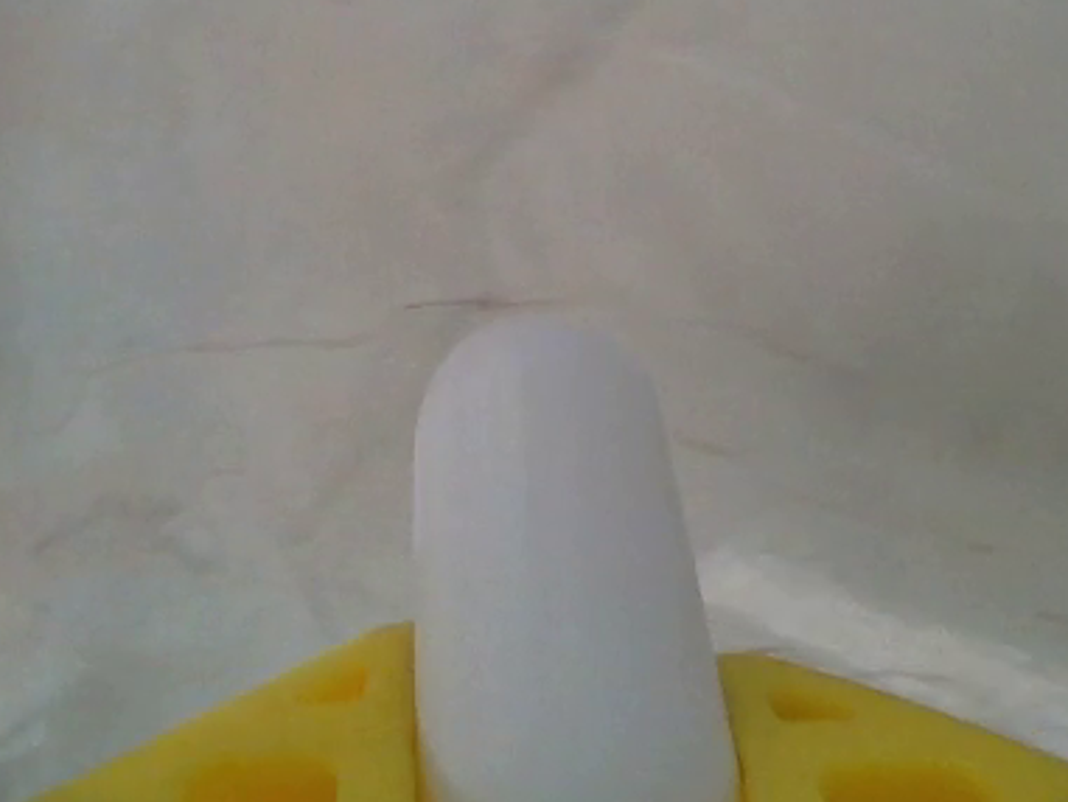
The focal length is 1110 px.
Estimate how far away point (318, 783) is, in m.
0.07
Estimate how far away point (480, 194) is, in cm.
16.7
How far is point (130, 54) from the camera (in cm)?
23.7
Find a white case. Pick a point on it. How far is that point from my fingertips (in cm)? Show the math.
Where the fingertips would meet: pixel (587, 705), depth ≈ 9.3 cm
White case: pixel (562, 651), depth ≈ 6.9 cm
Forward = object depth − fingertip depth = 6.9 − 9.3 = -2.4 cm
Right of the fingertips ≈ -0.2 cm
Down from the fingertips ≈ -1.3 cm
Distance = √(forward² + right² + down²) = √((-2.4)² + (-0.2)² + (-1.3)²) = 2.7 cm
